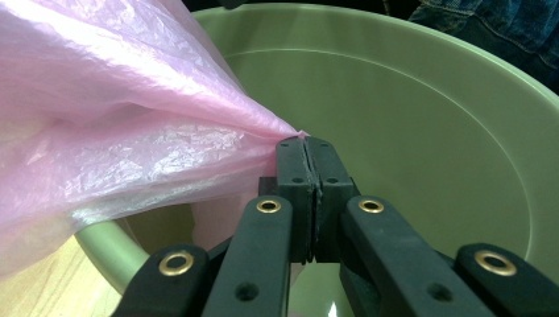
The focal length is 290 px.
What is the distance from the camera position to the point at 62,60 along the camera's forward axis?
3.95 inches

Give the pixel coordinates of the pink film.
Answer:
(132, 124)

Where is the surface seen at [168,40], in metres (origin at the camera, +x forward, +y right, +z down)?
(0.128, -0.050, -0.053)

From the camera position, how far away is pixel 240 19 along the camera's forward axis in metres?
0.194

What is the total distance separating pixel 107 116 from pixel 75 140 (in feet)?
0.054

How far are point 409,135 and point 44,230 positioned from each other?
214mm

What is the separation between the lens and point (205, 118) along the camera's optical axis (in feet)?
0.420

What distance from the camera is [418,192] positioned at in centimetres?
20.5

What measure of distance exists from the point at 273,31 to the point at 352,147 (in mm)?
108

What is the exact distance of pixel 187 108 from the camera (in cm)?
12.2

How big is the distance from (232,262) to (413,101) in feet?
0.614

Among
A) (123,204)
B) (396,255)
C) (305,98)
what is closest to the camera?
(396,255)

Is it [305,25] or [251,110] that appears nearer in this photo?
[251,110]

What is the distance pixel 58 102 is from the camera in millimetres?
118

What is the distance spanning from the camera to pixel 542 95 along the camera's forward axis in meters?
0.136

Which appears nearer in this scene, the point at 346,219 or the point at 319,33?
the point at 346,219

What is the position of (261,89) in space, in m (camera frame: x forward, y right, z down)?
(0.225, -0.014, -0.055)

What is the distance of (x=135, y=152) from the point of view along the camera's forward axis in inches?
4.74
